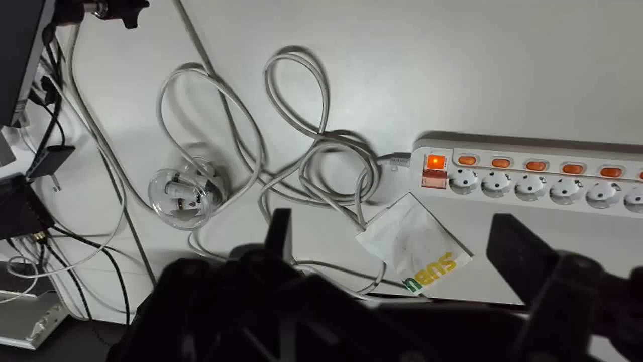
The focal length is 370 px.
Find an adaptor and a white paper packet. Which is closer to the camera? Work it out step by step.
Adaptor: pixel (522, 201), depth ≈ 50.5 cm
White paper packet: pixel (412, 241), depth ≈ 61.2 cm
Comparison: 50.5 < 61.2
Closer to the camera: adaptor
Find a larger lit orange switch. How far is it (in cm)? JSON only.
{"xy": [435, 161], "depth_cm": 51.4}
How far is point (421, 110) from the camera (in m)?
0.527
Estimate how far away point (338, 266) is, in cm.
69.3
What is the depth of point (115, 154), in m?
0.711
